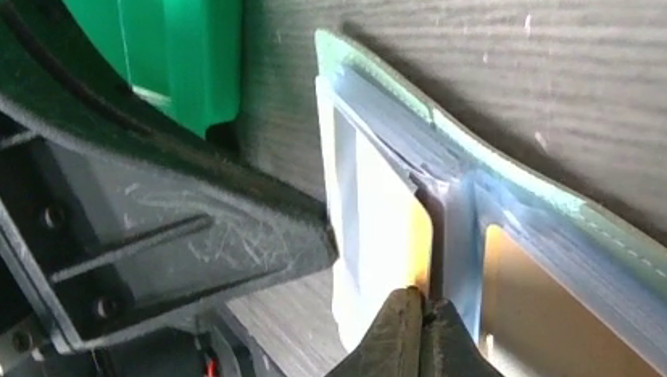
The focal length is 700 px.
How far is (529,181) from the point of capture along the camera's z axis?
12.9 centimetres

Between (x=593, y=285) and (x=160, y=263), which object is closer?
(x=593, y=285)

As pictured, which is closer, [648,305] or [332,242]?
[648,305]

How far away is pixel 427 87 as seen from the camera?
0.163 meters

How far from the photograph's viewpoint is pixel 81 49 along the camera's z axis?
0.222m

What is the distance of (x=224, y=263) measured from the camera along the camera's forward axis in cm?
20.4

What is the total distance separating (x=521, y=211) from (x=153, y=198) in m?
0.110

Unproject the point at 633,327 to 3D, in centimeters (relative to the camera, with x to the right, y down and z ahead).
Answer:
(4.8, 2.2, 10.5)

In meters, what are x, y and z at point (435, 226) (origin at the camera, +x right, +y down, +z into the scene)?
(0.022, 0.008, 0.144)

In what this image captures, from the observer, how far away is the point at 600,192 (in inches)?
4.58

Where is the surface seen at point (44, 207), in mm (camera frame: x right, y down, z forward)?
(-78, 6, 204)

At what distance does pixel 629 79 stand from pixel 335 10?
4.33 inches

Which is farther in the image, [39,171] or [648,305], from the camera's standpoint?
[39,171]

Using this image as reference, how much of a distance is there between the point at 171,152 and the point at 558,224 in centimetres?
11.8

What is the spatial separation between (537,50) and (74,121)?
12.7cm

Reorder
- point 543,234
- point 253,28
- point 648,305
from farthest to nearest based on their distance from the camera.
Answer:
1. point 253,28
2. point 543,234
3. point 648,305

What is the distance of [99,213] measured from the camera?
0.207 metres

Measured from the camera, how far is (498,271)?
137mm

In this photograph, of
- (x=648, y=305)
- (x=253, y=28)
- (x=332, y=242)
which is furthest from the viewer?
(x=253, y=28)

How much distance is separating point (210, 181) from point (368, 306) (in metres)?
0.055

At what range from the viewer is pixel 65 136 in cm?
19.2

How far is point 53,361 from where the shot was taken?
17.76 inches

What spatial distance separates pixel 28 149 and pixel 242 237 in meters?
0.062
